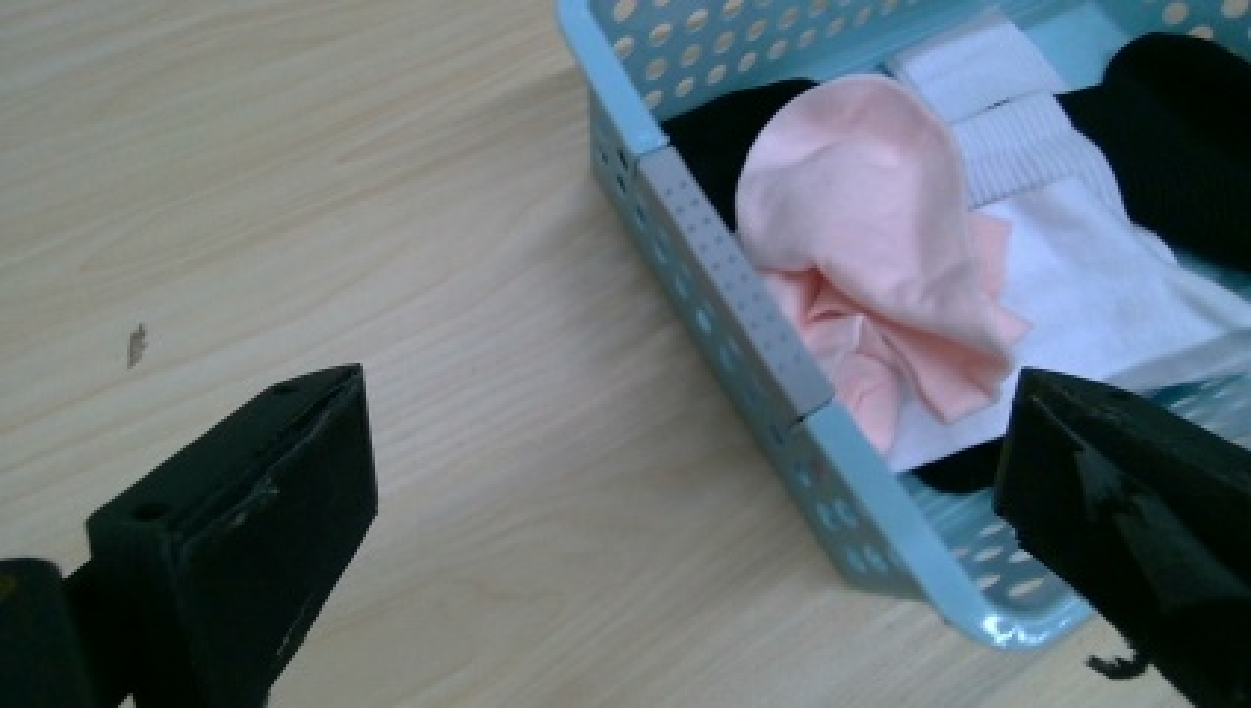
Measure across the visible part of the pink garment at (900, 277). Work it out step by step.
Real span ≈ 12.8 cm
Edge pixels: (791, 104), (982, 406)
Apparent span = √((982 − 791)² + (406 − 104)²) = 357 px
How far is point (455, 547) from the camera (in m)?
0.214
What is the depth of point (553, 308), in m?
0.244
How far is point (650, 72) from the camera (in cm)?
23.6
